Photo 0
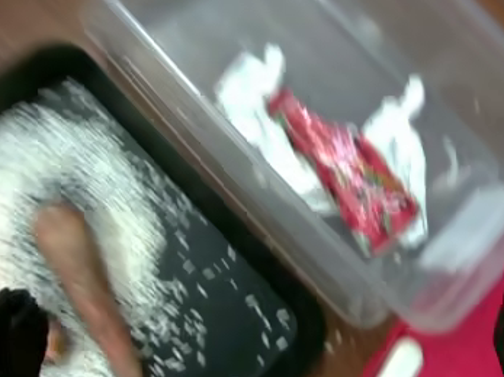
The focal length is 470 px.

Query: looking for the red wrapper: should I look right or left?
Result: right
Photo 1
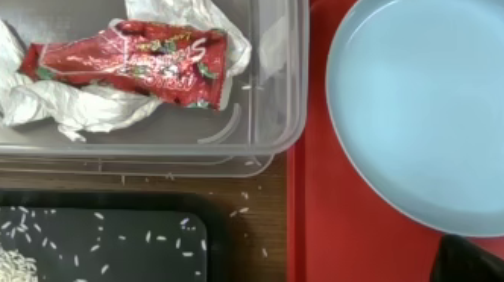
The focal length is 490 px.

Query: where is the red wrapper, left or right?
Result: left
